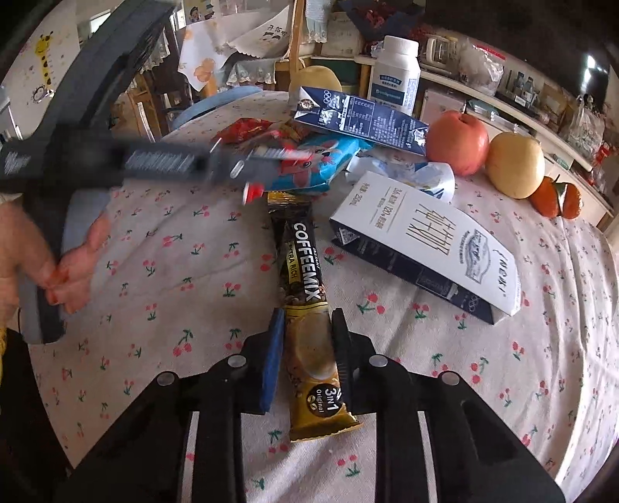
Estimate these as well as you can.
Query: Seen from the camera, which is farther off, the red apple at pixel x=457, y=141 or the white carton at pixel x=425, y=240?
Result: red apple
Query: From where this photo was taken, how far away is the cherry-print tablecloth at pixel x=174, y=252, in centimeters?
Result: 16.1
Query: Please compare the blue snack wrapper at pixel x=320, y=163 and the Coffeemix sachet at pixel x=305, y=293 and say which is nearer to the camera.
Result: Coffeemix sachet
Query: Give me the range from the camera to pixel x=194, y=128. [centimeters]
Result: 30.9
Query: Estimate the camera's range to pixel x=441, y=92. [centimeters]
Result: 85.7
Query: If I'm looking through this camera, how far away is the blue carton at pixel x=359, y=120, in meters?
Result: 0.173
